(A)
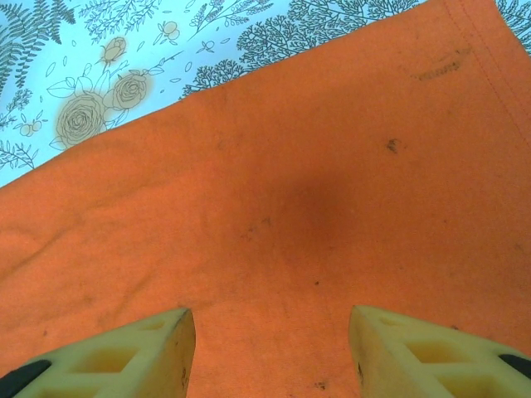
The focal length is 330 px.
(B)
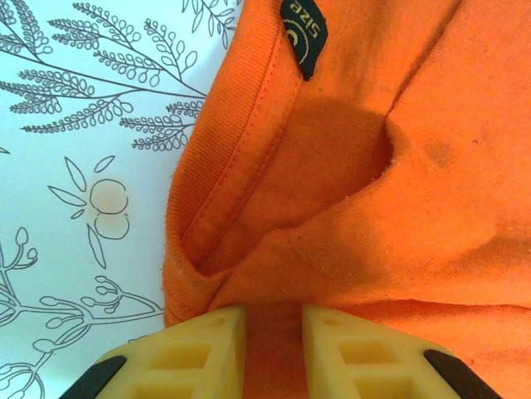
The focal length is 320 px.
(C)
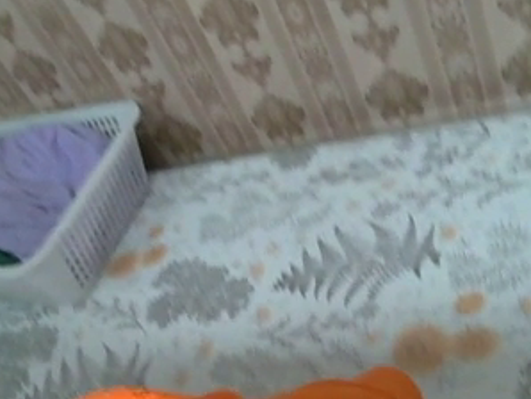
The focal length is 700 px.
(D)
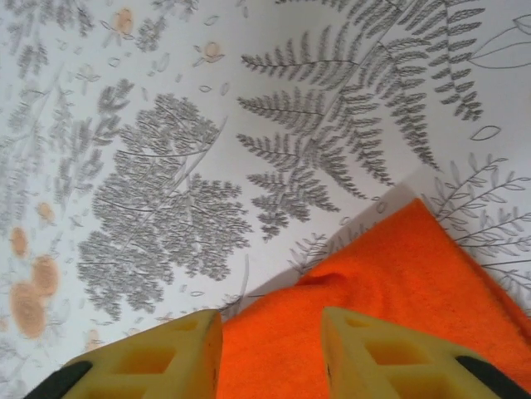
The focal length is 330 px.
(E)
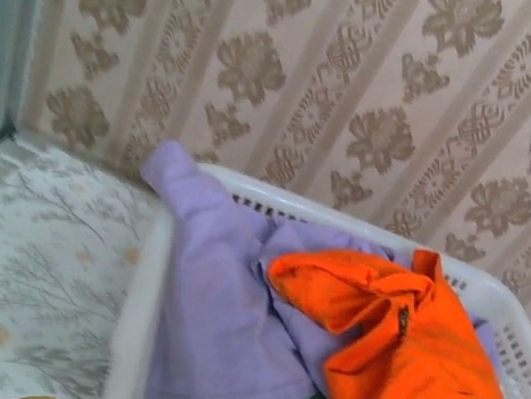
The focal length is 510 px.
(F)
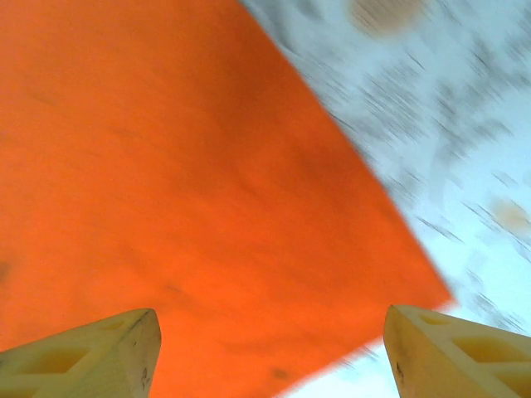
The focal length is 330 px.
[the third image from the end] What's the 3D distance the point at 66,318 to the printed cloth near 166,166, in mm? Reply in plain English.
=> I'd say 150 mm.
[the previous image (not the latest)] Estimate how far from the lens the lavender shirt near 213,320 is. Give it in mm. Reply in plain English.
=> Roughly 321 mm from the viewpoint.
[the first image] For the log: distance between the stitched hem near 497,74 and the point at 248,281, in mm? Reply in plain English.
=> I get 166 mm.
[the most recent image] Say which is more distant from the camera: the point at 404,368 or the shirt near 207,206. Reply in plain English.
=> The shirt near 207,206 is further away.
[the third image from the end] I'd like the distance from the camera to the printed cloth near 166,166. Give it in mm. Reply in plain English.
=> It's about 184 mm away.
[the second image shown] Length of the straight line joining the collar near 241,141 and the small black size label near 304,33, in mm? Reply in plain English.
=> Looks like 33 mm.
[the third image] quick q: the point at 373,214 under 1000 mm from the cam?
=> Yes
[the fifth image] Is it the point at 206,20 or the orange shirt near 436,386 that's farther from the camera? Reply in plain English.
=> That's the point at 206,20.
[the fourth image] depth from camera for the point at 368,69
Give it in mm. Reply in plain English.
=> Approximately 134 mm.
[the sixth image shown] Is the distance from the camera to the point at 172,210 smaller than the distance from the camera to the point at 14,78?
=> Yes
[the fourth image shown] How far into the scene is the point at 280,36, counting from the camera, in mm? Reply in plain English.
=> I'd estimate 148 mm.
